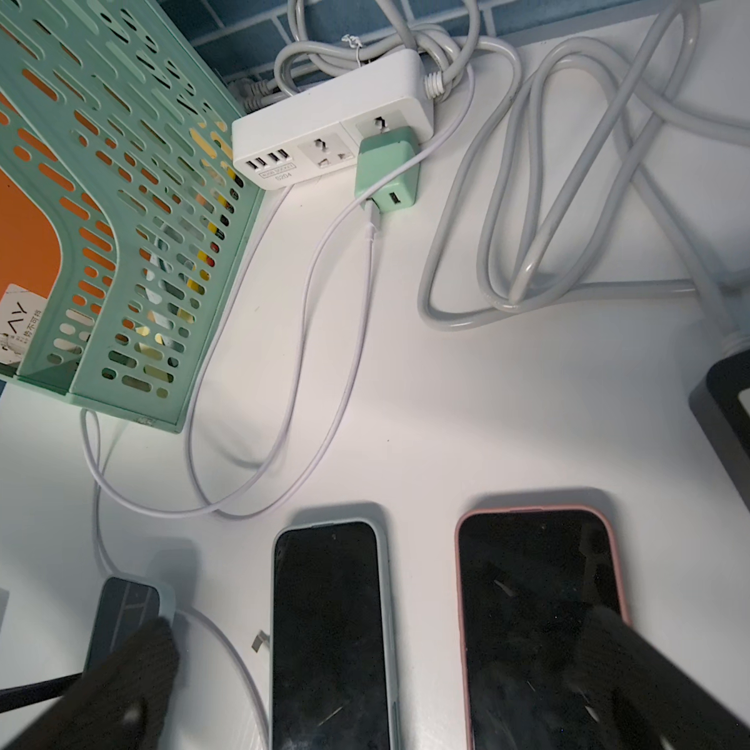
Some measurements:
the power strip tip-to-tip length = 15.3 cm.
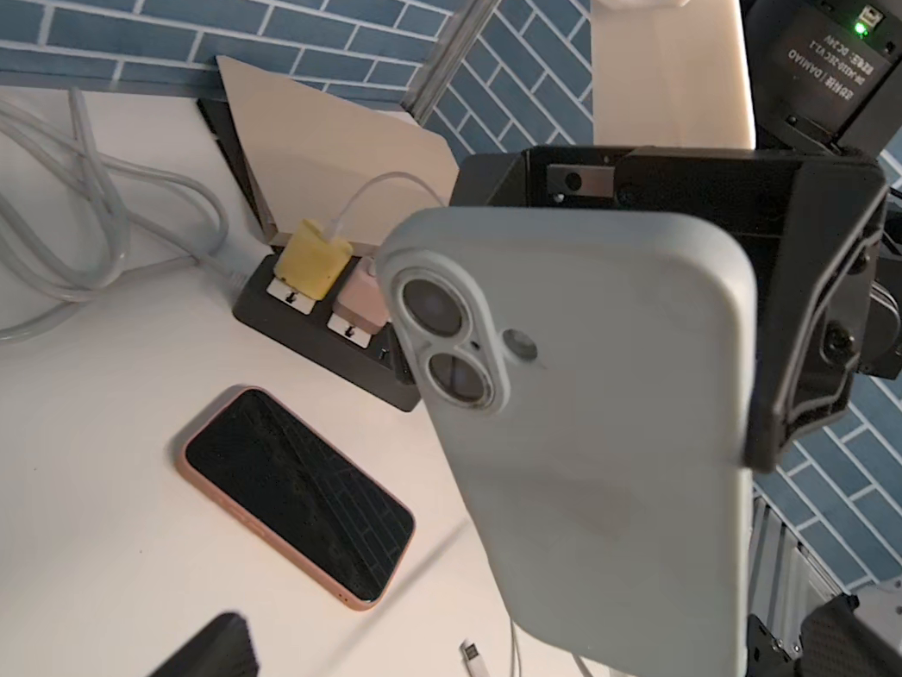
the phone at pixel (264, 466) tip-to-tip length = 14.8 cm.
